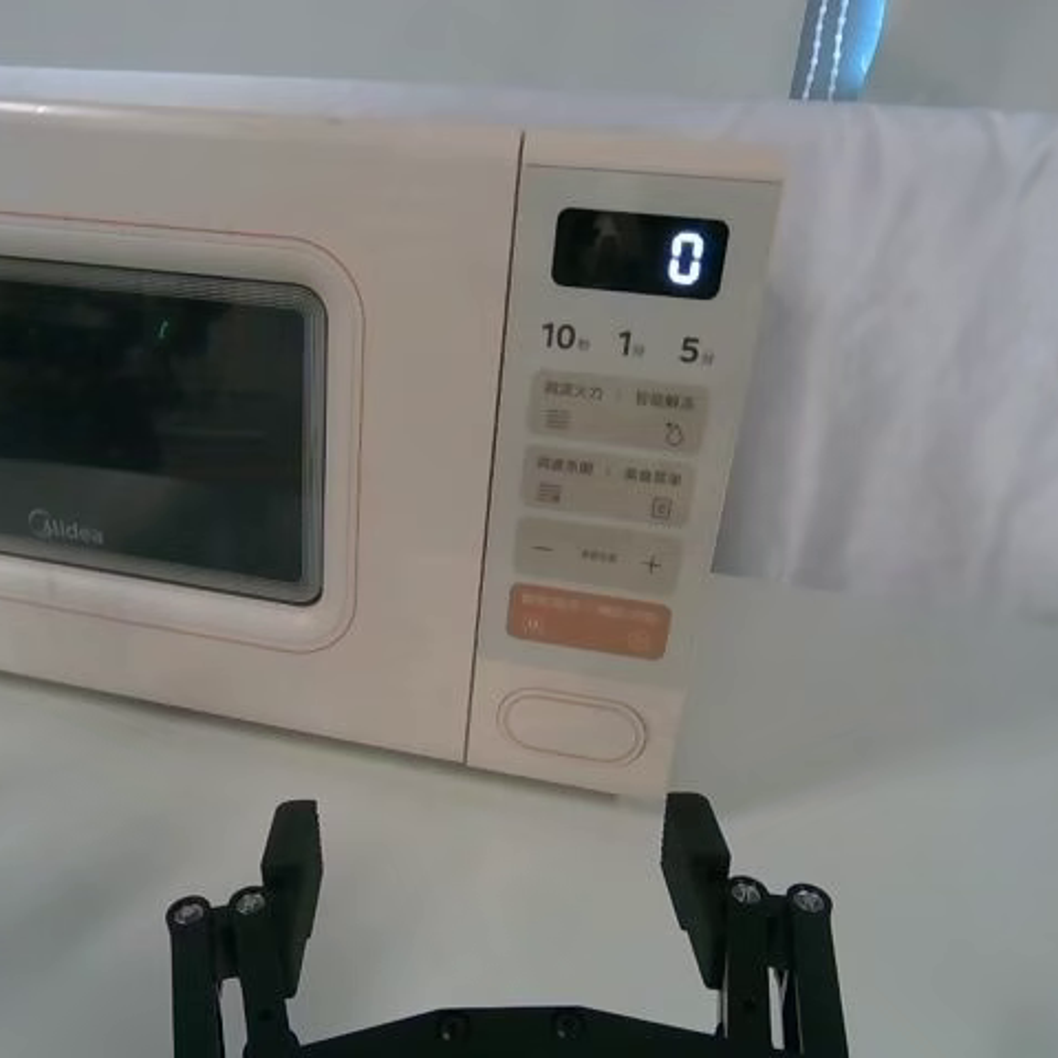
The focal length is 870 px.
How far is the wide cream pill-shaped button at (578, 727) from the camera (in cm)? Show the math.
Physical span ≈ 5.6 cm
Edges: (500, 715), (643, 737)
Span in pixels = √((643 - 500)² + (737 - 715)²) = 145 px
Depth = focal length · physical span / span in pixels = 870 · 5.6 / 145 = 33.6 cm
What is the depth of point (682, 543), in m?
0.301
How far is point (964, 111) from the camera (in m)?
0.542
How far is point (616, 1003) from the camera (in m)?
0.274
